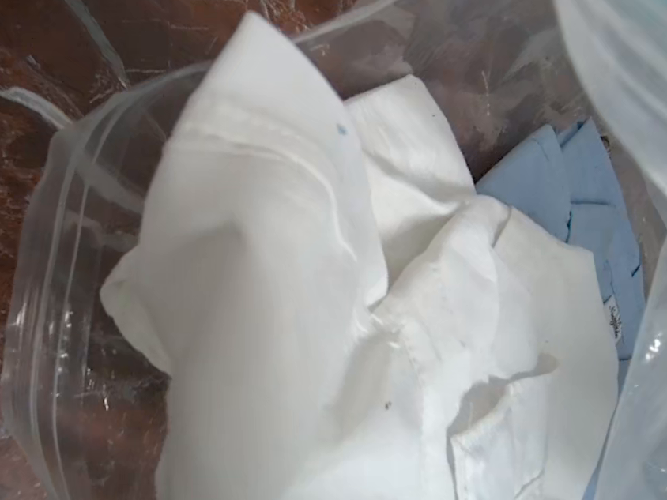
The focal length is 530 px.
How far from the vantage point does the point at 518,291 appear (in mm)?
298

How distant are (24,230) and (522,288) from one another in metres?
0.24

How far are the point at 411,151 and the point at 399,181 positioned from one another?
20 mm

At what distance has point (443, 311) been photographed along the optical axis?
24.5cm

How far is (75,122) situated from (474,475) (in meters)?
0.21

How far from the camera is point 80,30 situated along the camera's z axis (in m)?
0.18

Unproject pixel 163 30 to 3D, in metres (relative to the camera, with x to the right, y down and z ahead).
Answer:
(-0.069, -0.084, 0.202)

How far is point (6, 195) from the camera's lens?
16.0 cm

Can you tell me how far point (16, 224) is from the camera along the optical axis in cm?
16.3

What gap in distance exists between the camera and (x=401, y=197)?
254 millimetres

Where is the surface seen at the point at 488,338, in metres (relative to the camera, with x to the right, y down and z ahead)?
(0.068, 0.038, 0.273)

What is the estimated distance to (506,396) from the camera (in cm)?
27.7

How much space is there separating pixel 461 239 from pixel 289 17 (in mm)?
127

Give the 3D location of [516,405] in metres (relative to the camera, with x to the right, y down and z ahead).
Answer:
(0.082, 0.068, 0.283)

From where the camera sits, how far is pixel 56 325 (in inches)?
6.81

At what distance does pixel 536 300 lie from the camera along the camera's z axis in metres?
0.31
